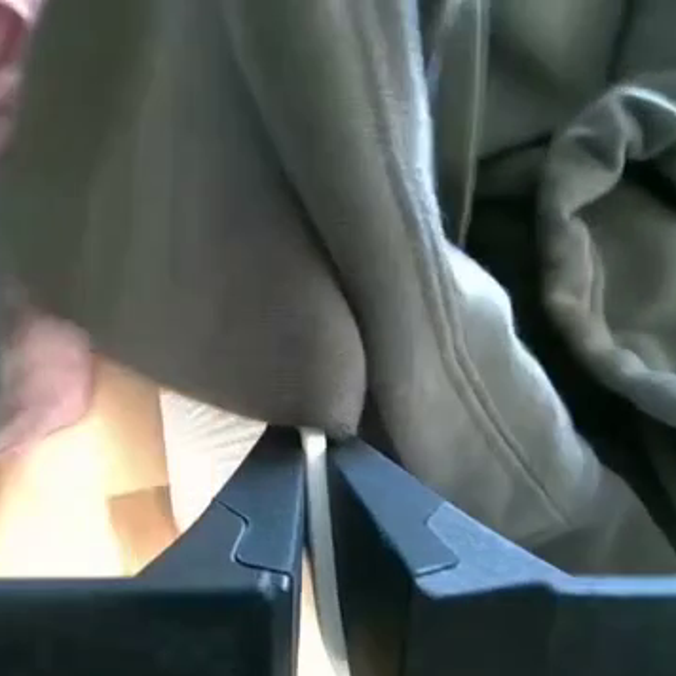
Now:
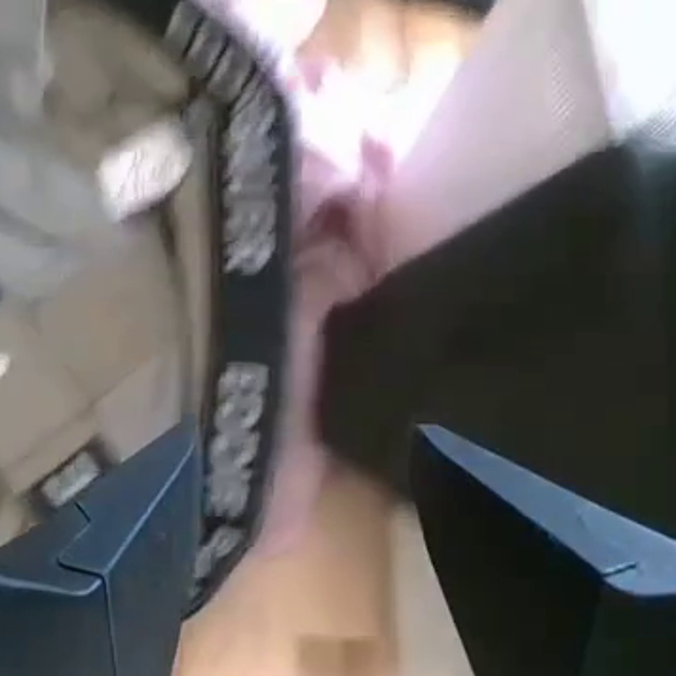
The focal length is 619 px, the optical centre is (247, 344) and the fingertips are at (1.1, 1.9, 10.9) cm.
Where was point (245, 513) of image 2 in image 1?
out of view
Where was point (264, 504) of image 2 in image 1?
[7, 380]
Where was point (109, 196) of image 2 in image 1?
out of view
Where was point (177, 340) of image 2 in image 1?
out of view
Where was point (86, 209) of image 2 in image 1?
out of view
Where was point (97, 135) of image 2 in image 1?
out of view
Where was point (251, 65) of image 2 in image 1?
out of view
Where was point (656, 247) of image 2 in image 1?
out of view
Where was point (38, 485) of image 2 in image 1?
out of view
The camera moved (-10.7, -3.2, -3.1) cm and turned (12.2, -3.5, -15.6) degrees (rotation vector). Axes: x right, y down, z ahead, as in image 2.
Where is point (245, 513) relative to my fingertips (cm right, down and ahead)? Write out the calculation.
Same point in image 1: out of view, so can't triangulate
Depth by eye ~ 30.3 cm
Right of the camera = (x - centre x) * depth / focal length = (245 - 247) * 30.3 / 619 = -0.1 cm
Down from the camera = (y - centre y) * depth / focal length = (513 - 344) * 30.3 / 619 = 8.3 cm
From the fingertips = (right, down, depth) - fingertips = (-0.1, 8.3, 30.3) - (1.1, 1.9, 10.9) = (-1.2, 6.4, 19.4) cm
Between the fingers? no
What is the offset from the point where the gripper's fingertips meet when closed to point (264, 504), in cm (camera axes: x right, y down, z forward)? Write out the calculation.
Same point in image 1: (7, 380)
Lens distortion: small
Without the rotation = (7, 380) rotated by (-12.2, 3.5, 15.6) degrees = (25, 450)
Disparity in x = 25 - 264 = -239 px
Pixels from centre = 25 - 247 = -222 px
Depth = (focal length * move right - pixels from centre * move ahead) / disparity = (619 * (-10.7) - (-222) * (-3.1)) / (-239) = (-6623.3 - 688.2) / (-239) = -7311.5 / (-239) = 30.6 cm
Right of the camera = (x - centre x) * depth / focal length = (264 - 247) * 30.6 / 619 = 0.8 cm
Down from the camera = (y - centre y) * depth / focal length = (504 - 344) * 30.6 / 619 = 7.9 cm
From the fingertips = (right, down, depth) - fingertips = (0.8, 7.9, 30.6) - (1.1, 1.9, 10.9) = (-0.3, 6.0, 19.7) cm
Between the fingers? no
